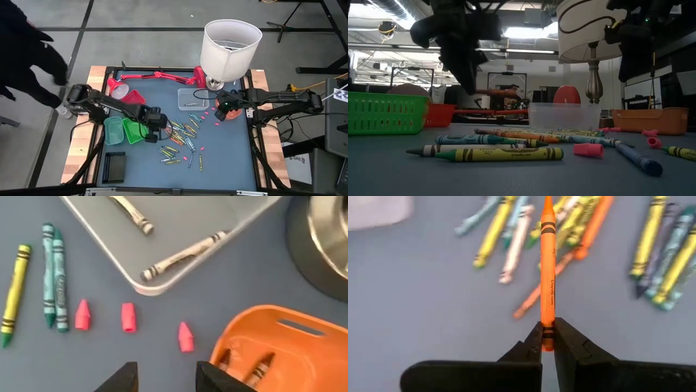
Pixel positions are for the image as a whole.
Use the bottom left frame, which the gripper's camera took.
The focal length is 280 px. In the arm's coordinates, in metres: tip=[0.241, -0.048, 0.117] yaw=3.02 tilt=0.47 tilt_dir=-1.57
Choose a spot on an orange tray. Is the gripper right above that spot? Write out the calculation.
Orange tray: pixel (311, 369)
Going straight down, the gripper lands at: (164, 367)
Error right in the picture ~ 0.120 m
Error up in the picture ~ -0.001 m
Picture right, in the arm's axes = (cos(yaw), sin(yaw)) = (cos(3.02), sin(3.02)) = (-0.993, 0.121)
Picture up, in the arm's axes = (-sin(yaw), cos(yaw)) = (-0.121, -0.993)
Move = error right * picture right + error up * picture up = 0.120 * (-0.993, 0.121) + (-0.001) * (-0.121, -0.993) = (-0.119, 0.016) m
Target = tip + move = (0.241, -0.048) + (-0.119, 0.016) = (0.122, -0.032) m
Distance to move = sqrt((-0.119)**2 + 0.016**2) = 0.120 m
Lined up (within 0.02 m)? 0.120 >= 0.02, so no
